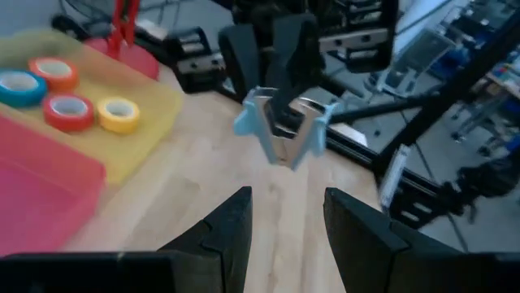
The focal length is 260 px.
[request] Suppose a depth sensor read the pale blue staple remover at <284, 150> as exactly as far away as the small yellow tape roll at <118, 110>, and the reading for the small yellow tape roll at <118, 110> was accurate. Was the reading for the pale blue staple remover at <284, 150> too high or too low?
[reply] too high
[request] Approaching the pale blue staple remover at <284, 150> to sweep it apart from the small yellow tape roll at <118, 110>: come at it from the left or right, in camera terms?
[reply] left
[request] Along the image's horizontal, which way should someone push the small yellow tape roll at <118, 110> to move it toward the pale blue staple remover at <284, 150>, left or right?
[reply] right
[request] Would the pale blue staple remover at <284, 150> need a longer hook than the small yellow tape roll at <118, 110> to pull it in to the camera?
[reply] no
